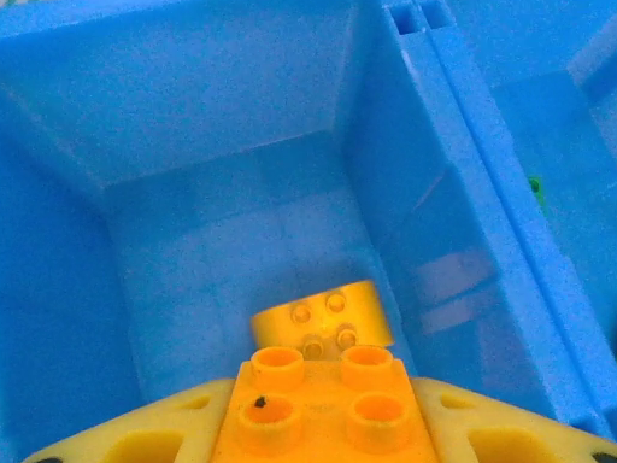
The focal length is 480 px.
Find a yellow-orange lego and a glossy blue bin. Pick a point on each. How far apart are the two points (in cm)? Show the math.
Yellow-orange lego: at (319, 324), depth ≈ 21.3 cm
Glossy blue bin: at (574, 41), depth ≈ 26.0 cm
Offset in the image plane ≈ 20.4 cm
Depth offset = 26.0 - 21.3 = 4.7 cm
Straight-line distance = √(offset in the image plane² + depth offset²) = √(20.4² + 4.7²) = 20.9 cm
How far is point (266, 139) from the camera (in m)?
0.251
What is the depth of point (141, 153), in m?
0.227
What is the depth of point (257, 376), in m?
0.083
